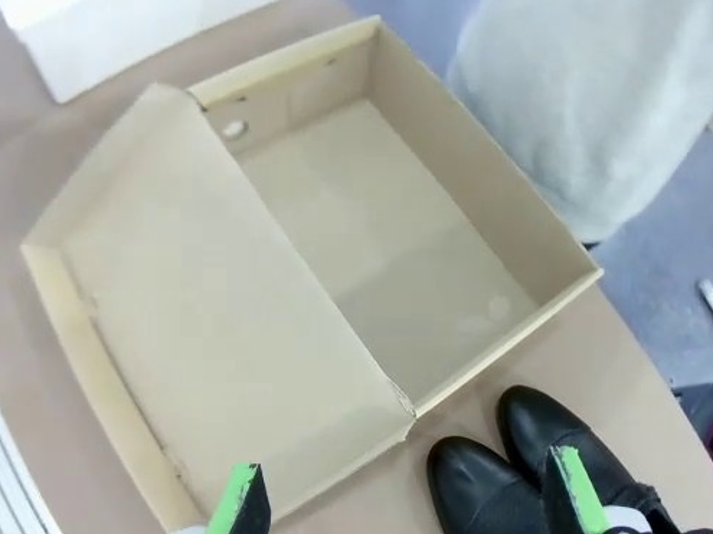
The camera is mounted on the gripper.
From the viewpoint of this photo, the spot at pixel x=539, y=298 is 471 mm away.
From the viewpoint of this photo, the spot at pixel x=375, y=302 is 471 mm away.
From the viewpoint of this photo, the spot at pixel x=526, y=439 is 405 mm away.
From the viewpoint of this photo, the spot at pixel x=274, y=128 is 507 mm away.
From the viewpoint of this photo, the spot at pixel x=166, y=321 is 397 mm away.
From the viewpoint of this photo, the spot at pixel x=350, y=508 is 401 mm away.
